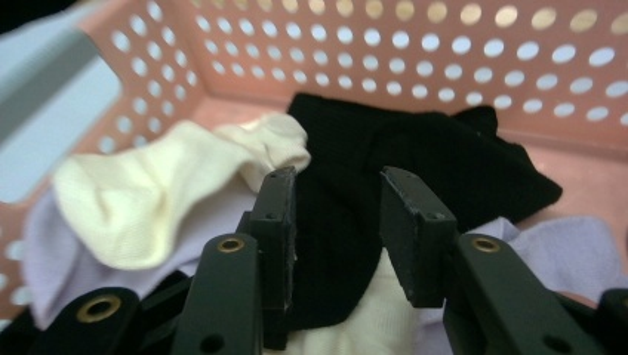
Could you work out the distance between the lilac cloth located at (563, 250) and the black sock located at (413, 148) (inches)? Straight line: 3.2 inches.
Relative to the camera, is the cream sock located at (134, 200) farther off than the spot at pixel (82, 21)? nope
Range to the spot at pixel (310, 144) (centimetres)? I'd say 18.6 centimetres.
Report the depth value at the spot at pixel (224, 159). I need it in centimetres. The depth is 14.3 centimetres.
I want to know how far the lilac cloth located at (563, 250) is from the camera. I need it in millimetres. Depth: 126 millimetres.
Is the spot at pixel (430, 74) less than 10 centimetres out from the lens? nope
